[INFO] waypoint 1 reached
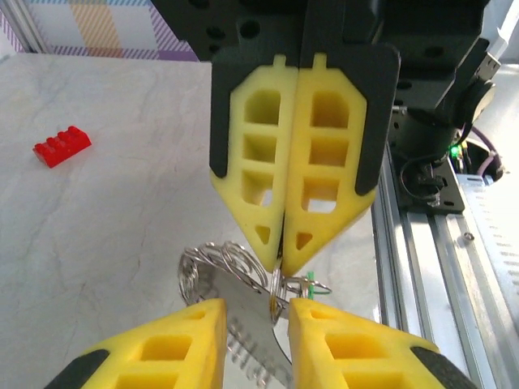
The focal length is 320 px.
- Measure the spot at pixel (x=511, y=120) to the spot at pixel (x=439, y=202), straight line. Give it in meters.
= 0.249
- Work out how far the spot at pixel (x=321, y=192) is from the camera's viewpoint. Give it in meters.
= 0.096
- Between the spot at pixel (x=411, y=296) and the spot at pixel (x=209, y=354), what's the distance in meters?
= 0.282
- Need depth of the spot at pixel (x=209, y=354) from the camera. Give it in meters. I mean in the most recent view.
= 0.064
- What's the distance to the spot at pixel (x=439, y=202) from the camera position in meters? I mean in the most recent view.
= 0.353
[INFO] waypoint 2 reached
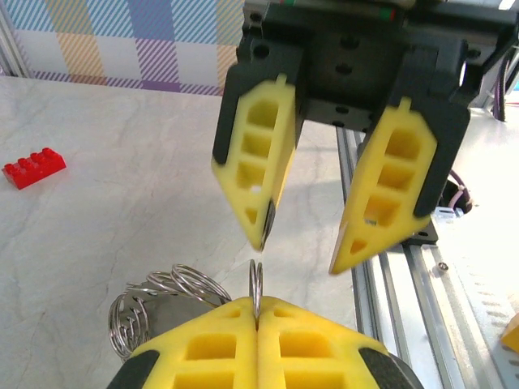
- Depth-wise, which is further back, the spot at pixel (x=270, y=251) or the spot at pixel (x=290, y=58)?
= spot at pixel (x=270, y=251)
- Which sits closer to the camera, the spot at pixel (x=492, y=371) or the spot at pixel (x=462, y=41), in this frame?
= spot at pixel (x=462, y=41)
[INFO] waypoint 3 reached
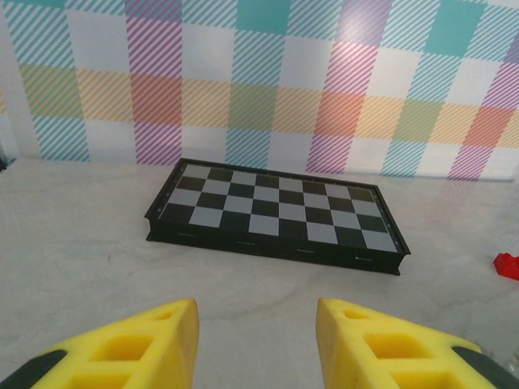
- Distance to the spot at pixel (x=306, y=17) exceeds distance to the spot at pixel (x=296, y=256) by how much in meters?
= 0.102
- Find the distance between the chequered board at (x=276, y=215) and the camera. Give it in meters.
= 0.459
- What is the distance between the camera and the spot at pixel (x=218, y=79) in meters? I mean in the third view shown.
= 0.573
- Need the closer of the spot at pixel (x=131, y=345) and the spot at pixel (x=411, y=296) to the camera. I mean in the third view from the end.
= spot at pixel (x=131, y=345)
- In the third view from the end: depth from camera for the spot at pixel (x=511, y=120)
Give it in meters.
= 0.475
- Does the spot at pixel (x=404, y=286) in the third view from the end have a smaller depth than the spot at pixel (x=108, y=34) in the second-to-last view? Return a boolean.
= true
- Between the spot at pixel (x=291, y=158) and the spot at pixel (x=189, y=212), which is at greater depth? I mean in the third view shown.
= spot at pixel (x=291, y=158)
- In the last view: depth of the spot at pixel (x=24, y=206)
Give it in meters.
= 0.469
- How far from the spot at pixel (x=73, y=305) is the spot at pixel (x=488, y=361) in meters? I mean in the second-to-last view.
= 0.364
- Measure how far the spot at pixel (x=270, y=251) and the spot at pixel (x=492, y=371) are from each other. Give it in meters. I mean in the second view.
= 0.214
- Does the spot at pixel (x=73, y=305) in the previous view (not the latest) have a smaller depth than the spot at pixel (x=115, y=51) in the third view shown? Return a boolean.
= true
